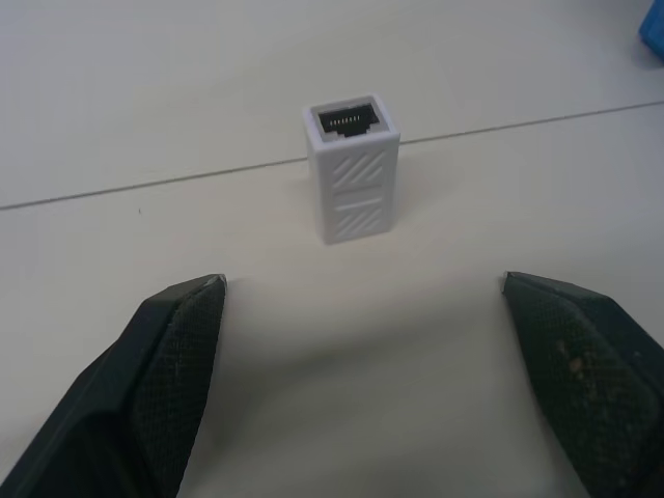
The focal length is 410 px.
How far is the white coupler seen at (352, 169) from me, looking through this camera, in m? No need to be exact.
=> 0.10 meters
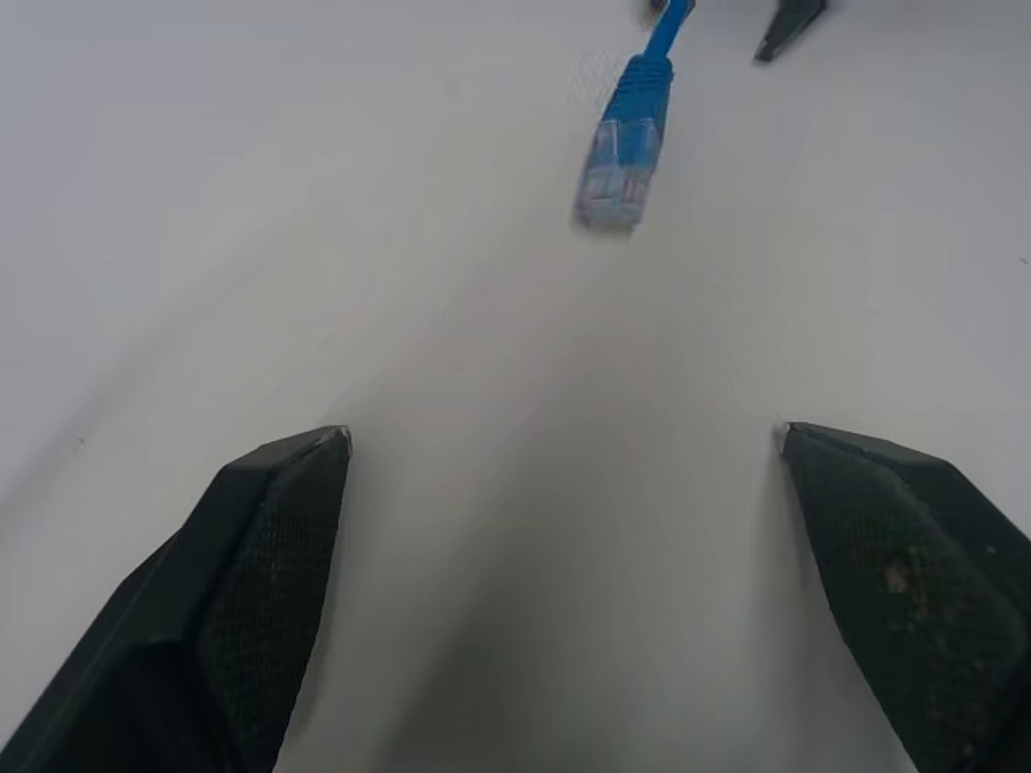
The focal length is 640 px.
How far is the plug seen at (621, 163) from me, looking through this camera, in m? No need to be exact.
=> 0.12 meters
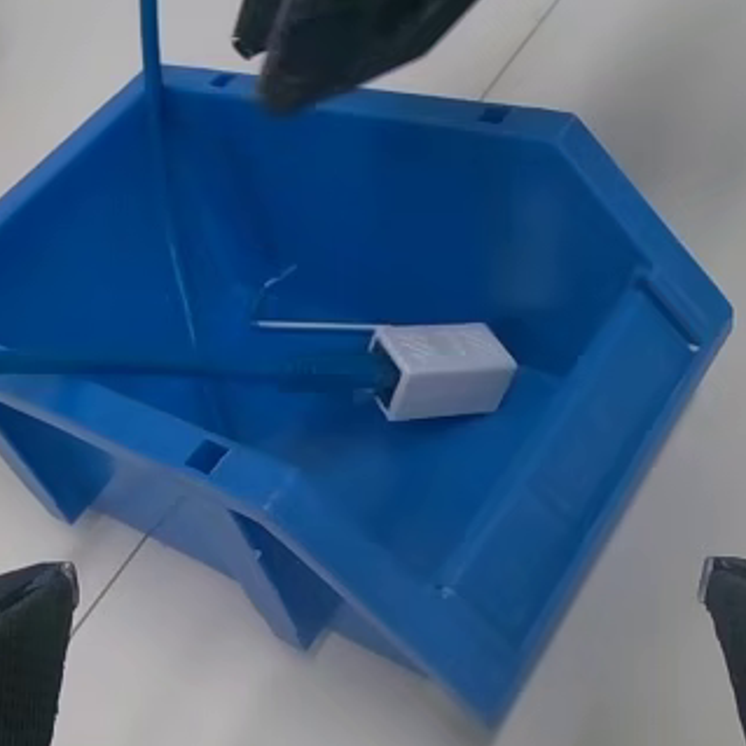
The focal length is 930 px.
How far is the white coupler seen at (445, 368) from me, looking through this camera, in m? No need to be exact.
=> 0.25 meters
